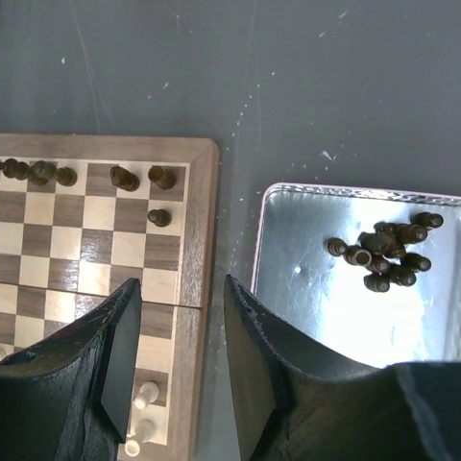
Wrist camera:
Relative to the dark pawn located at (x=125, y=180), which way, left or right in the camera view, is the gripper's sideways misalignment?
right

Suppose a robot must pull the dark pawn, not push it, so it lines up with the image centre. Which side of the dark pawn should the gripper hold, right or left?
right

